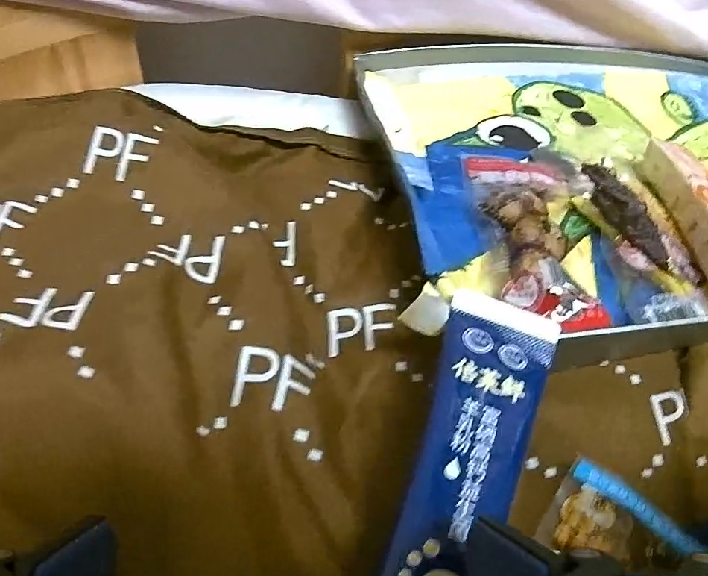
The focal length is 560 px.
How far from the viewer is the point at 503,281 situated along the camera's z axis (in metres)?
0.26

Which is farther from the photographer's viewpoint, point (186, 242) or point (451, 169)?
point (451, 169)

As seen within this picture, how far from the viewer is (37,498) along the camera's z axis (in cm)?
13.6

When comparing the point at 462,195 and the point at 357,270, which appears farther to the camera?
the point at 462,195

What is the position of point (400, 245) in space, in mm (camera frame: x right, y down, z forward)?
(25, -23, 300)

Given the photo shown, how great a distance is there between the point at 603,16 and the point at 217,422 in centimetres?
40.7

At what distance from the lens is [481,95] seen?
387 millimetres

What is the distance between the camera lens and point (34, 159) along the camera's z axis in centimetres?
24.3

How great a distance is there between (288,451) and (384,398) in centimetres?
5.6

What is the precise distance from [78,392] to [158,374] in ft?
0.11

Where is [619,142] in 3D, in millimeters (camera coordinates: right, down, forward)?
(193, -112, 361)

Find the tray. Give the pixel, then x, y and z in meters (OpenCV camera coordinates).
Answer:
[683,333], at (0.160, 0.015, 0.234)

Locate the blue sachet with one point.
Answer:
[481, 436]

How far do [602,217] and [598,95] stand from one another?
0.545 ft

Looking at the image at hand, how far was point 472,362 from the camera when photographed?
201 mm

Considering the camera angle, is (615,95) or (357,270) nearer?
(357,270)

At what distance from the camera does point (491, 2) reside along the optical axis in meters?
0.36

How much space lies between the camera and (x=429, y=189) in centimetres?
29.7

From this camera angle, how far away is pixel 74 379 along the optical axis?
176 mm
